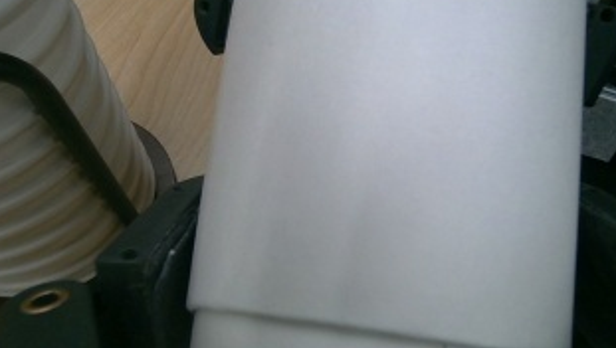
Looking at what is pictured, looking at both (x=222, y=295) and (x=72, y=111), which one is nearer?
(x=222, y=295)

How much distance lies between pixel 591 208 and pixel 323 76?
0.176ft

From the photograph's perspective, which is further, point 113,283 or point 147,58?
point 147,58

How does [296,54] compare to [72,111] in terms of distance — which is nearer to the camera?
[296,54]

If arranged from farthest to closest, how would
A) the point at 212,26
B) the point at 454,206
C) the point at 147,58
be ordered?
the point at 147,58
the point at 212,26
the point at 454,206

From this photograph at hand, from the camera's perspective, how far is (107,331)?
0.068 meters

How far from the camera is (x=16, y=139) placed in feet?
0.374

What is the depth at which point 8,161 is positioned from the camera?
0.382ft

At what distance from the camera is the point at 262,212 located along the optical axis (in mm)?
64

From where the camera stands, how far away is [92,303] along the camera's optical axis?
0.065 meters

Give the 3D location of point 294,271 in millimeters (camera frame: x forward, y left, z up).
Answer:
(61, 2, -14)

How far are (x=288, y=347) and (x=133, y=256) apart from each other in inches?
1.10

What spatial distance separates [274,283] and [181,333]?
0.080 ft

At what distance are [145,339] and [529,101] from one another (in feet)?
0.223

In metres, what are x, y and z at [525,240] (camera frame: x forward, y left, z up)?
(0.058, -0.031, -0.009)

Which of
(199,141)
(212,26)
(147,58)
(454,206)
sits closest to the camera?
(454,206)

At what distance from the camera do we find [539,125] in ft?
0.196

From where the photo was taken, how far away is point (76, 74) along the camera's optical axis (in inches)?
4.94

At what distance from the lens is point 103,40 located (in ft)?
0.879

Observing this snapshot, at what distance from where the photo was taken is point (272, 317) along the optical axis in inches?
2.43

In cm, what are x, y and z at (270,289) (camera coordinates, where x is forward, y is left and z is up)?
(6.2, 0.5, -1.7)
